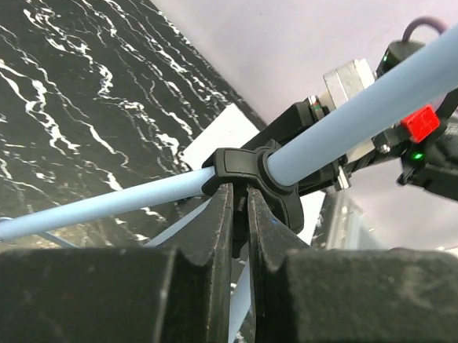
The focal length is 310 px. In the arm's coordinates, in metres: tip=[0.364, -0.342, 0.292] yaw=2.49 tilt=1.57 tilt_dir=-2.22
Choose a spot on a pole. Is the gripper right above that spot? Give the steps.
Pole: pixel (375, 100)
Where the gripper would land: (240, 194)
Error right in the picture ≈ 0.011 m
Error up in the picture ≈ 0.012 m
Picture right, in the arm's axes = (cos(yaw), sin(yaw)) = (cos(2.49), sin(2.49)) = (-0.795, 0.606)
Picture up, in the arm's axes = (-sin(yaw), cos(yaw)) = (-0.606, -0.795)
Move = error right * picture right + error up * picture up = 0.011 * (-0.795, 0.606) + 0.012 * (-0.606, -0.795) = (-0.016, -0.003) m
Goal = tip + move = (0.364, -0.342) + (-0.016, -0.003) = (0.348, -0.345) m
Distance to move = sqrt((-0.016)^2 + (-0.003)^2) = 0.016 m
Lined up (within 0.02 m)? 0.016 < 0.02, so yes
